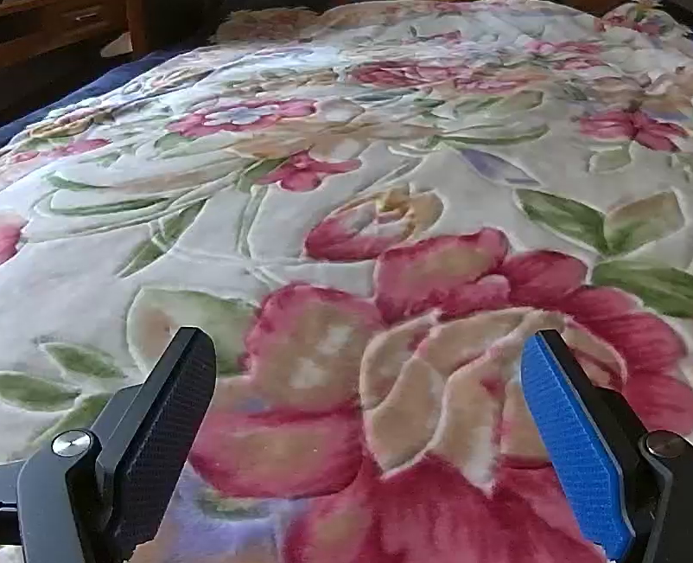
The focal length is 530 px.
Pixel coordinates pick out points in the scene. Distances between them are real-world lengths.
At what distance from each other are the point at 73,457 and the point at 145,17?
132.0 centimetres

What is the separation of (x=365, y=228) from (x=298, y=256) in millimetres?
38

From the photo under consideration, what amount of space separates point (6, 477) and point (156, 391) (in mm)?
34

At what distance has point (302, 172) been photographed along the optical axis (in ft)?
1.101

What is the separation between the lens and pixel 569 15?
109.6cm

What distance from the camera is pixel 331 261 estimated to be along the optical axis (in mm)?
237

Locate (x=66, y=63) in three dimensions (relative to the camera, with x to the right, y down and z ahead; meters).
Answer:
(-0.896, -0.647, 1.407)

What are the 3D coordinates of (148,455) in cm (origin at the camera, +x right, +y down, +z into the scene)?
(-3.3, 3.0, 8.2)

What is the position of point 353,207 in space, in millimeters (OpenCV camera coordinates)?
(4, -39, 282)

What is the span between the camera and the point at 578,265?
21.7cm

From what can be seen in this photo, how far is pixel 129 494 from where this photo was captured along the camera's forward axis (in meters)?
0.073

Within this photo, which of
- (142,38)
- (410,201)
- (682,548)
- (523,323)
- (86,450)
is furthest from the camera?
(142,38)

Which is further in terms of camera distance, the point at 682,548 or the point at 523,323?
the point at 523,323

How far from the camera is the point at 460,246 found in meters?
0.238

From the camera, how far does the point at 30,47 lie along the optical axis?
4.036 feet

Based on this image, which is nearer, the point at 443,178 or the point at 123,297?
the point at 123,297

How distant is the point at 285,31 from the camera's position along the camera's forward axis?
4.250 feet

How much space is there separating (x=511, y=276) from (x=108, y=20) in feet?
5.899

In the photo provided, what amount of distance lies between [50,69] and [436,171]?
1535mm

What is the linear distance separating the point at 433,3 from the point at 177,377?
1469 millimetres

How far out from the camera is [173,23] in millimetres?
1244

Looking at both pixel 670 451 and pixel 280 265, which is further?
pixel 280 265

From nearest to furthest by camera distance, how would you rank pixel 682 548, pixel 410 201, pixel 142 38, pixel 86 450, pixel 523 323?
pixel 682 548 → pixel 86 450 → pixel 523 323 → pixel 410 201 → pixel 142 38
